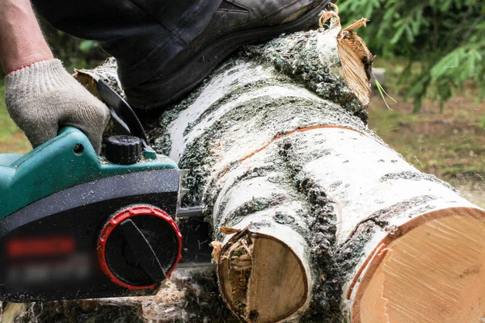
If I'm looking through this camera, how far away is the black round cap (cm)? Reply in plain English.
About 91.4 cm from the camera.
What's the camera depth reading for the white work glove (cm)? Reply in plain English.
92.4 cm or so.
Distance from the black round cap at pixel (124, 149) to the white work glove at pixel (52, 103) (cm)? Reply in plain English.
They're about 8.8 cm apart.
What's the as-the-crow-flies distance from the spot at pixel (54, 251) to the red chainsaw knob at pixel (139, 247) (cm)? Reply in plain English.
Estimated: 8.5 cm.
Would the red chainsaw knob be more than 50 cm from the camera in this shot? (Y/N)
Y.
